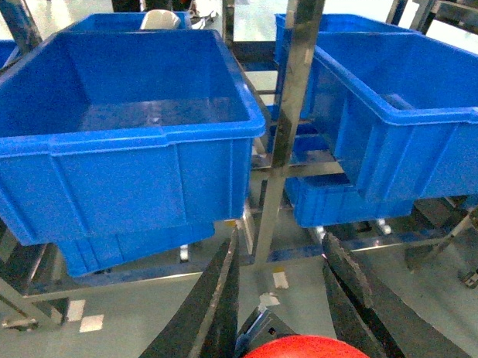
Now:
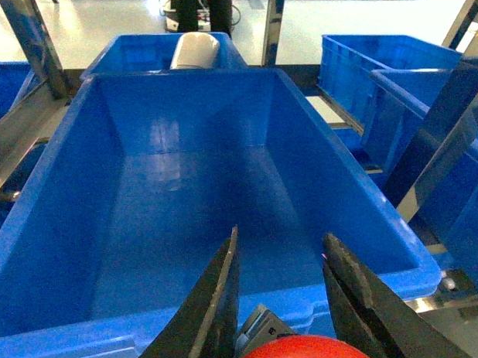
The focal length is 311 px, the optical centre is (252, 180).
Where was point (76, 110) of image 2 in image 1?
[40, 51]
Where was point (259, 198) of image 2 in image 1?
hidden
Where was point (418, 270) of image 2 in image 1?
[249, 120]
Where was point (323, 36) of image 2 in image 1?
[276, 15]
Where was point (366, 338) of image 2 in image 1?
on the gripper
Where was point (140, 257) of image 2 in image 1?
hidden
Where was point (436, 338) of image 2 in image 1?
on the gripper
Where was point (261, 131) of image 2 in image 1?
[206, 85]
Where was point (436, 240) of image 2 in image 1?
[333, 158]
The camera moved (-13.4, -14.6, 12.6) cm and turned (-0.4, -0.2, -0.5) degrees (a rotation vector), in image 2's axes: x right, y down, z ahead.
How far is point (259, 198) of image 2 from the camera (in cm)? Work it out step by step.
Match in image 1: hidden, so can't triangulate
Depth by eye ≈ 56.0 cm
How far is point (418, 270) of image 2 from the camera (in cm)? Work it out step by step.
Match in image 1: (249, 120)
Lens distortion: small
Corrected for the turn = (249, 120) rotated by (0.4, 0.2, 0.5) degrees = (251, 118)
Parallax in x = 251 - 418 = -167 px
Pixels from centre = 251 - 252 = -1 px
Depth = (focal length × move right - pixels from centre × move ahead) / parallax = (311 × (-13.4) - (-1) × 12.6) / (-167) = (-4167.4 - (-12.6)) / (-167) = -4154.8 / (-167) = 24.9 cm
